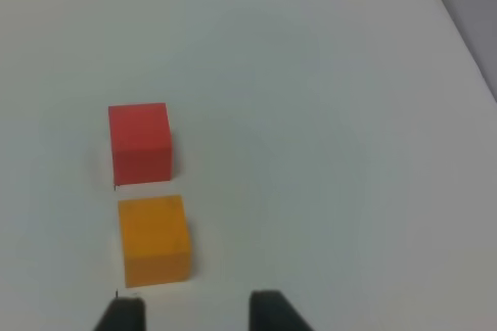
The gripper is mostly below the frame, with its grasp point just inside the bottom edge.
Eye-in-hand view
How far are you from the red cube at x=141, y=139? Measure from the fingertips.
~0.289 m.

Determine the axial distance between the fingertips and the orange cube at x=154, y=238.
~0.218 m.

